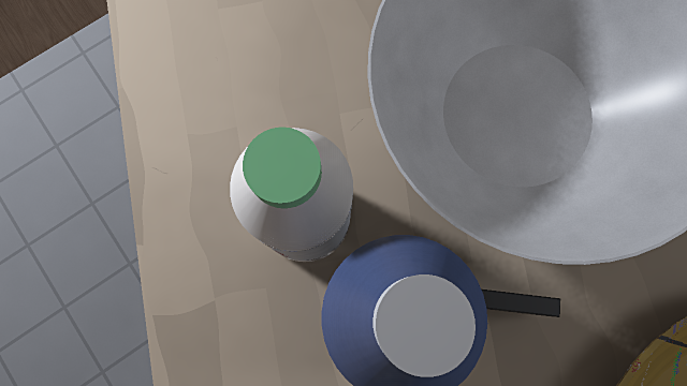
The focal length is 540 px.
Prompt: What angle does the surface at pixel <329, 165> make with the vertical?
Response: 29 degrees

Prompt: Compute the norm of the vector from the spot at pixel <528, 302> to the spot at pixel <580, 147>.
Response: 119 mm

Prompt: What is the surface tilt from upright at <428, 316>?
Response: 90 degrees

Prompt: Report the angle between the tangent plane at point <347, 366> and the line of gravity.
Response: 30 degrees

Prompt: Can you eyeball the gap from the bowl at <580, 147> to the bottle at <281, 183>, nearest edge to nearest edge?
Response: 24 mm

